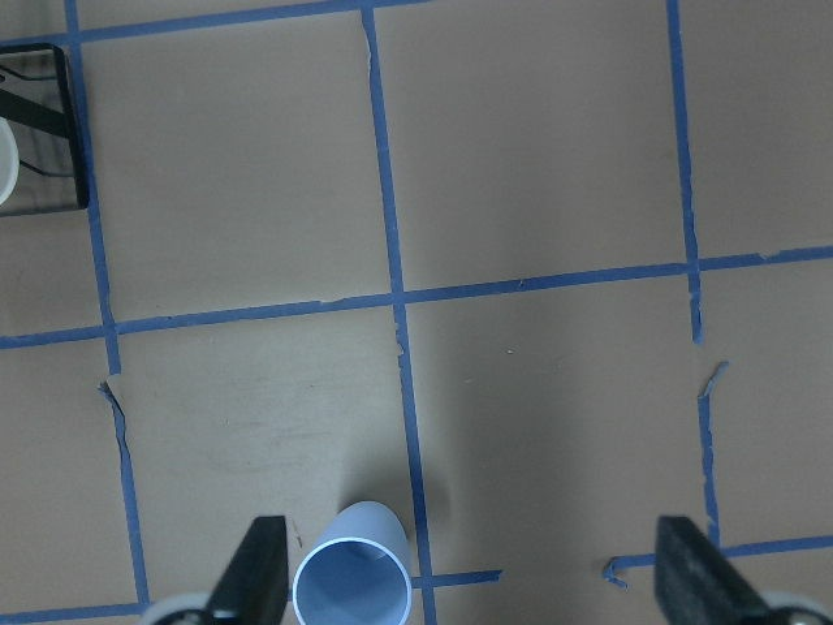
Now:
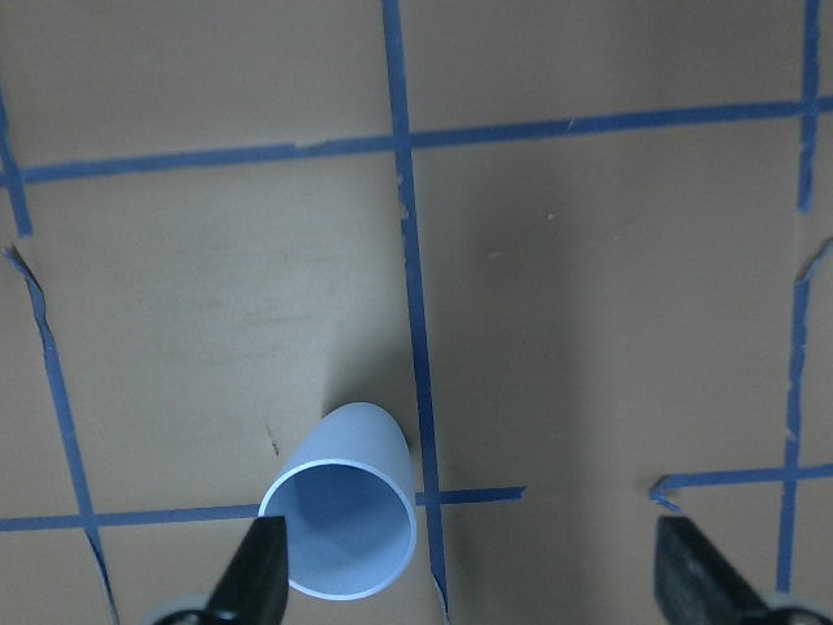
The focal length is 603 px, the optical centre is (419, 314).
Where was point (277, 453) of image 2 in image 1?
[301, 545]
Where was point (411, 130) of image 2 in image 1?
[405, 290]
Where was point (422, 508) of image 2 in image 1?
[418, 590]
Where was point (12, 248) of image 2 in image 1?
[104, 383]
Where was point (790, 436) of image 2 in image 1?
[711, 522]
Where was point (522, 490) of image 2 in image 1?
[499, 573]
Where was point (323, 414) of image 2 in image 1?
[338, 511]
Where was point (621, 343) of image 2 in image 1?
[570, 447]
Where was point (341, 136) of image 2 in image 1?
[353, 297]
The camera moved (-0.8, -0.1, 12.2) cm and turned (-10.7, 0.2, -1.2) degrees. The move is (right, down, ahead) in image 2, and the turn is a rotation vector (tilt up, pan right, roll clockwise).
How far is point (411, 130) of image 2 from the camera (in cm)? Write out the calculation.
Match in image 1: (405, 290)
Lens distortion: small
Without the rotation = (405, 290) rotated by (10.7, -0.2, 1.2) degrees = (404, 175)
Parallax in y = 175 - 130 = 45 px
Pixels from centre = 175 - 314 = -139 px
Depth = (focal length * move down - pixels from centre * move ahead) / parallax = (603 * (-0.1) - (-139) * 12.2) / 45 = (-60.3 - (-1695.8)) / 45 = 1635.5 / 45 = 36.3 cm
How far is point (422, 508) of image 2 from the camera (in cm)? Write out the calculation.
Match in image 1: (418, 590)
Lens distortion: small
Without the rotation = (418, 590) rotated by (10.7, -0.2, 1.2) degrees = (412, 463)
Parallax in y = 463 - 508 = -45 px
Pixels from centre = 463 - 314 = 149 px
Depth = (focal length * move down - pixels from centre * move ahead) / parallax = (603 * (-0.1) - 149 * 12.2) / (-45) = (-60.3 - 1817.8) / (-45) = -1878.1 / (-45) = 41.7 cm
